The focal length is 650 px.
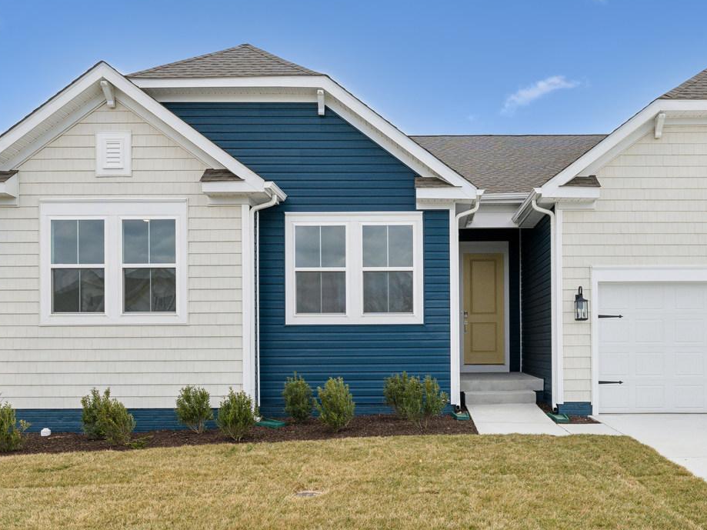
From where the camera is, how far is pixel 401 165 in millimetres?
10632

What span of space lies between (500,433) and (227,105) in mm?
6735

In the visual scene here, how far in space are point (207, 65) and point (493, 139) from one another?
21.6ft

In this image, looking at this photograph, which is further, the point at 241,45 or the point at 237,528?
the point at 241,45

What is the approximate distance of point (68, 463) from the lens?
24.1 feet

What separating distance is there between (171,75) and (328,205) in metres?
3.21

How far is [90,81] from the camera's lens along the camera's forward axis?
9911 mm

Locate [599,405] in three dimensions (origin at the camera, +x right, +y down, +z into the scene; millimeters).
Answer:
(3954, 2248, 9910)

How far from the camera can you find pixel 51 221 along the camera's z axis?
10.1m

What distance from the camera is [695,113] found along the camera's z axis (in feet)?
33.3

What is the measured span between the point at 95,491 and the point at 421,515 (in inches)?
121

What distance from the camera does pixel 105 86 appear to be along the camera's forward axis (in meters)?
10.0

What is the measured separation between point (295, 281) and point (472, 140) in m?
6.49

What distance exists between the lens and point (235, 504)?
17.5 ft

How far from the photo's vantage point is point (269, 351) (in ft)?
34.1

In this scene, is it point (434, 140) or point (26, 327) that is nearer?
point (26, 327)

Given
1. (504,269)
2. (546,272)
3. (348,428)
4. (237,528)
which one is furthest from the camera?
(504,269)

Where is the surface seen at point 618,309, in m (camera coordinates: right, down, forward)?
(4.30, 0.73, 10.15)

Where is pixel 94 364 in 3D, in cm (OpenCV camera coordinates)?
(-375, 151, 988)

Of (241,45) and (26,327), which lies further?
(241,45)

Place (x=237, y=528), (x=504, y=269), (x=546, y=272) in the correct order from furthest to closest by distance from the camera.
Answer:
(x=504, y=269)
(x=546, y=272)
(x=237, y=528)

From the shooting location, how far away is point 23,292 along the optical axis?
32.9 feet

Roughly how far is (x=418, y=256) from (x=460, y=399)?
2.44 meters
